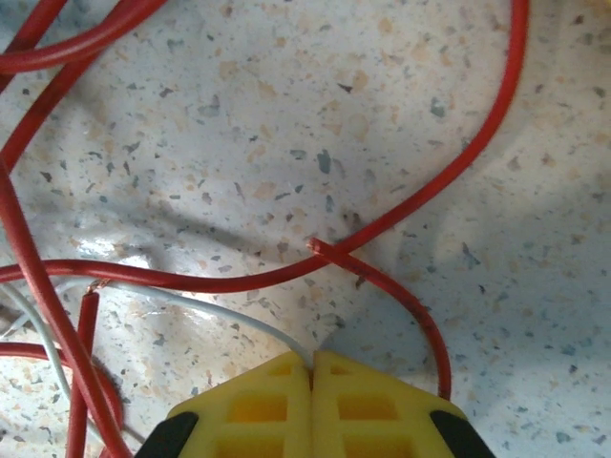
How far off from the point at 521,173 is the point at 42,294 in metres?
0.10

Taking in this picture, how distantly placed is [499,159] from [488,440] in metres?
0.07

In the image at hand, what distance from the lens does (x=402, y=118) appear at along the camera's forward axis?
0.262 ft

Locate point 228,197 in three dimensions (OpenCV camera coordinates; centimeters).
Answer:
(-1.8, -0.8, 8.5)

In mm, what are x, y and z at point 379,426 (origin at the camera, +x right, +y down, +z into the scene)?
(12, 31, 59)

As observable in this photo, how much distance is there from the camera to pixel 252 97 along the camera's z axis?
79 millimetres

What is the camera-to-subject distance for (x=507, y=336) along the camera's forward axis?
0.303 feet

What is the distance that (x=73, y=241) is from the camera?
0.290 ft

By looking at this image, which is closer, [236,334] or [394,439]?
[394,439]

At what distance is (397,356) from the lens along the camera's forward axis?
9.4cm

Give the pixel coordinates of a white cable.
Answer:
(229, 313)

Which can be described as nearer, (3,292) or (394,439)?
(394,439)

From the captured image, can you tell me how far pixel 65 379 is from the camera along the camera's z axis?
0.10 meters

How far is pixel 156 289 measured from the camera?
8.7 cm

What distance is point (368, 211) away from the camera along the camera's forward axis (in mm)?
85

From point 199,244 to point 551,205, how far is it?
8.1 cm

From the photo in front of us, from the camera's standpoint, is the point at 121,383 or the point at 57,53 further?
the point at 121,383

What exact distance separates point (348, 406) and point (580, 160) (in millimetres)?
72
